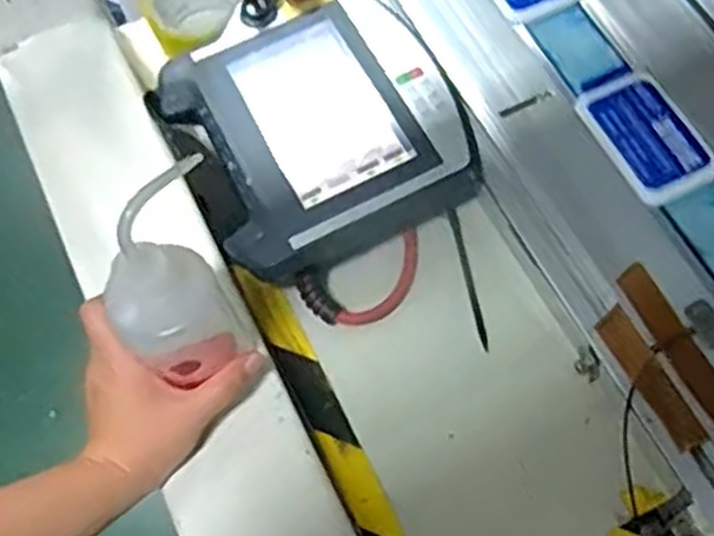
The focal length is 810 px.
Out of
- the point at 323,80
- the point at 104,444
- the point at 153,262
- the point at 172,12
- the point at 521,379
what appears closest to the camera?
the point at 153,262

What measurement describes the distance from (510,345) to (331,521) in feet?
0.59

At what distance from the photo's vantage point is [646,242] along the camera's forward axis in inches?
22.08

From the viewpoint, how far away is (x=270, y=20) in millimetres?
679

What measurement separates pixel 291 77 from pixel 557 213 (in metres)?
0.23

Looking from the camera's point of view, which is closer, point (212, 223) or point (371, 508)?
point (371, 508)

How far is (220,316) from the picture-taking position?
1.563 feet

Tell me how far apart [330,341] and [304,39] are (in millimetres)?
241

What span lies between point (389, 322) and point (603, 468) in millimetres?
189

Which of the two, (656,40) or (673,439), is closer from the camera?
(673,439)

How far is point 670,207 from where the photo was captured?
581 mm

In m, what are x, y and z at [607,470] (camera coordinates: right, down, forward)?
(0.170, 0.137, 0.523)

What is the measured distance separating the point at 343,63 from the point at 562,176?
193mm

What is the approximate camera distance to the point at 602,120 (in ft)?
2.04

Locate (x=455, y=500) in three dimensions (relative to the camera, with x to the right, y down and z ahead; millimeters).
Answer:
(67, 159, 538)

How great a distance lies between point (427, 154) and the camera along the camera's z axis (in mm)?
597

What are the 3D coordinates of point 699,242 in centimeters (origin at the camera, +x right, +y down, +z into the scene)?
(24.8, -1.9, 56.8)

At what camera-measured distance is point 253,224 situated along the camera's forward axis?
1.967ft

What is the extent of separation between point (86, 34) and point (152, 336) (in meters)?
0.34

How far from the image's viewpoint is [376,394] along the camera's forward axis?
58.3 centimetres

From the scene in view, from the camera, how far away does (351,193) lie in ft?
1.94

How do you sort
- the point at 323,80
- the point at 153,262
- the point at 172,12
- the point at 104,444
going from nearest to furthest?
the point at 153,262, the point at 104,444, the point at 323,80, the point at 172,12

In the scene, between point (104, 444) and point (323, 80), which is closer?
point (104, 444)
